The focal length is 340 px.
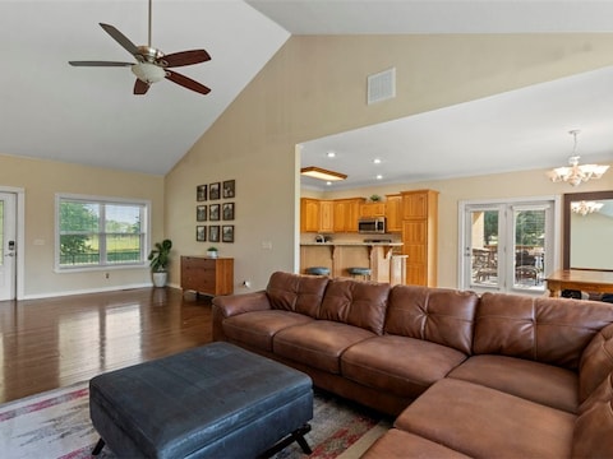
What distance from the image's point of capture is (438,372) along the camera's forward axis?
6.72 feet

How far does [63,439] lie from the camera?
6.50 feet

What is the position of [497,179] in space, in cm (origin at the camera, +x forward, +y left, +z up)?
(653, -350, 93)

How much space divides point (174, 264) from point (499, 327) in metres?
6.78

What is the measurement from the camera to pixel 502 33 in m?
3.14

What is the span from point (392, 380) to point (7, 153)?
730 centimetres

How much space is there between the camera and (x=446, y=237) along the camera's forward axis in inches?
278

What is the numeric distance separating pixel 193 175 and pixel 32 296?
3738mm

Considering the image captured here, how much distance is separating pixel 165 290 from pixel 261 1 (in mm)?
5789

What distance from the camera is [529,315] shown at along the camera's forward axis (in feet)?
7.77

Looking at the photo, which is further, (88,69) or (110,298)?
(110,298)

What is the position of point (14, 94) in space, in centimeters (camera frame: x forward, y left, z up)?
(465, 421, 194)

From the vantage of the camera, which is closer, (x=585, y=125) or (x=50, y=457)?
(x=50, y=457)

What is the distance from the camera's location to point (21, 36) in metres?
3.86

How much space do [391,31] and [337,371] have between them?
3.46 m

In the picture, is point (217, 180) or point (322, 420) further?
point (217, 180)

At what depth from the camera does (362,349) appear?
235 cm

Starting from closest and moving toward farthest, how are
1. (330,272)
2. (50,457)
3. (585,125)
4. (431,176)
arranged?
(50,457) < (585,125) < (330,272) < (431,176)

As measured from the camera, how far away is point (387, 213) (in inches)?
318

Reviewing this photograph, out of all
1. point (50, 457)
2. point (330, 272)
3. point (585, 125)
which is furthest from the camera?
point (330, 272)

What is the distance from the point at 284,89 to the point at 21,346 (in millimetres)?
4588

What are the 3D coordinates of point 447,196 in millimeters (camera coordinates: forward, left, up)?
(7095, -2828, 660)

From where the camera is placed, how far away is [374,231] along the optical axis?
8.17 metres
